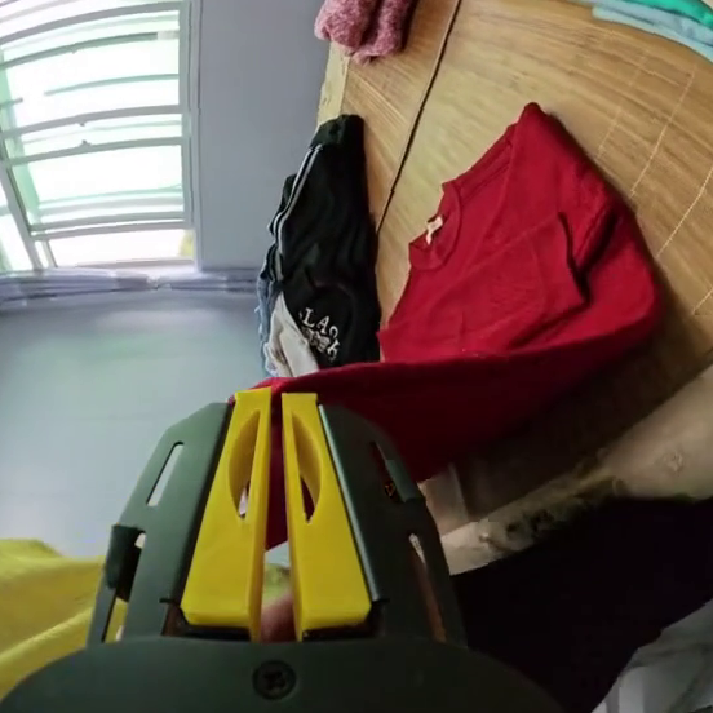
estimated 3D distance, point [215, 384] to point [231, 270]: 3.1 feet
point [51, 404] or point [178, 328] farther away: Point [178, 328]
distance between point [512, 340] and point [51, 404]: 8.8 feet
sensor-to-point [20, 238] distance: 6.3 feet
point [512, 340] camera range: 1.6 feet
